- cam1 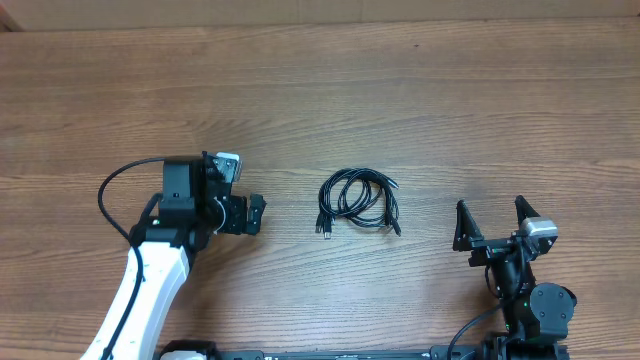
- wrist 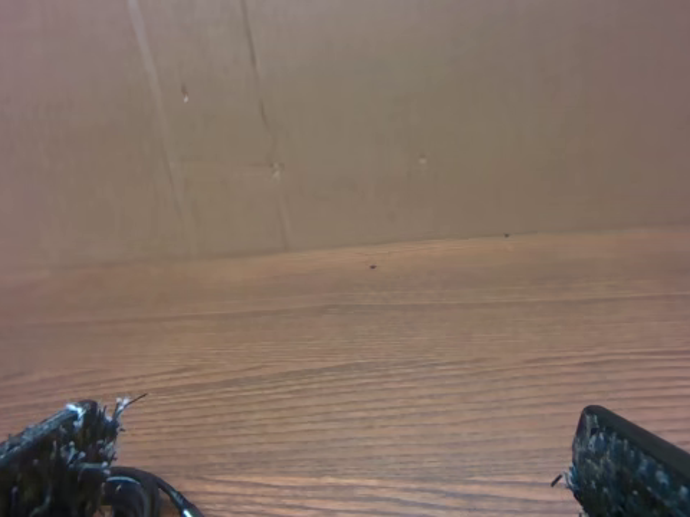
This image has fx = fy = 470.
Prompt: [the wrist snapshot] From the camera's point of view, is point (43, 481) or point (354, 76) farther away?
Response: point (354, 76)

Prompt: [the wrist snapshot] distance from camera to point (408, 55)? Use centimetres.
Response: 54.2cm

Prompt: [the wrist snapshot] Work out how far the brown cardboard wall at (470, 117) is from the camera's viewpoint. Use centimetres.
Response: 56.1cm

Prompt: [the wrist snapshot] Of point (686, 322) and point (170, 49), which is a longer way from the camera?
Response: point (170, 49)

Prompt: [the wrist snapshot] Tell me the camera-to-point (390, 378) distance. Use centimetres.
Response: 38.9cm

